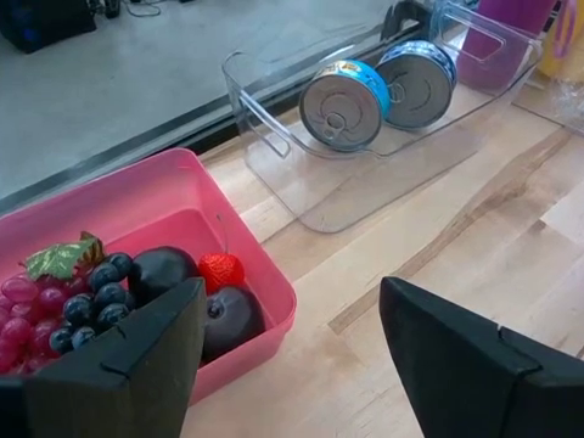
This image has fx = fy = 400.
[request] how far r the fingers from the green leaf near column 54, row 262
[reply] 23.9 centimeters
[request] how far r the fingers from the strawberry
[reply] 18.7 centimeters
[request] how far r the fingers from the pink bin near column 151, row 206
[reply] 28.3 centimeters
